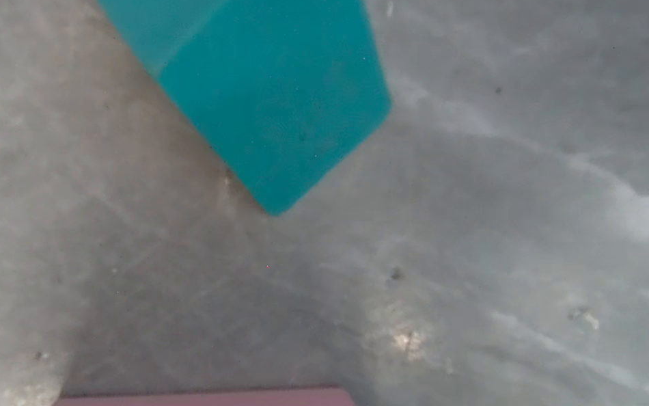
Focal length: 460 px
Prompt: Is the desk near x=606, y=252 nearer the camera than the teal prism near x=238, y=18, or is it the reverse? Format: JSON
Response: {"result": "teal prism"}

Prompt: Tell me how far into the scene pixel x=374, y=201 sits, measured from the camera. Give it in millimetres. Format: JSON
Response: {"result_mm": 94}

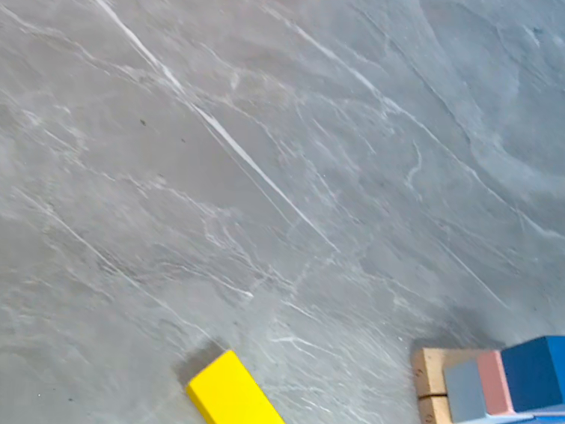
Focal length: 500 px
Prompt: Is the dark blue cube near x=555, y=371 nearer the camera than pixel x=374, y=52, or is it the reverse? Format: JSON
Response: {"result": "dark blue cube near x=555, y=371"}

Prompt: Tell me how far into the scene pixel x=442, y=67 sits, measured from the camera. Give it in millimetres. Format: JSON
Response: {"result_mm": 455}

